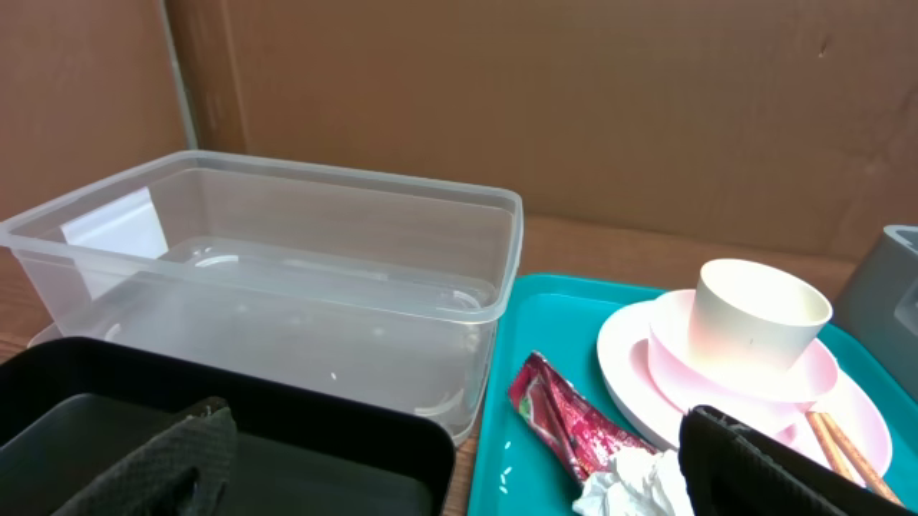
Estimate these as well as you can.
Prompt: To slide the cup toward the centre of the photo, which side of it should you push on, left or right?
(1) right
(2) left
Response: 1

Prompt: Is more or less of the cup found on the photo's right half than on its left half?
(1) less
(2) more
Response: 2

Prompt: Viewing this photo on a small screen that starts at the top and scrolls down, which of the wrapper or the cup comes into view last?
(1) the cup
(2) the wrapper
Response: 2

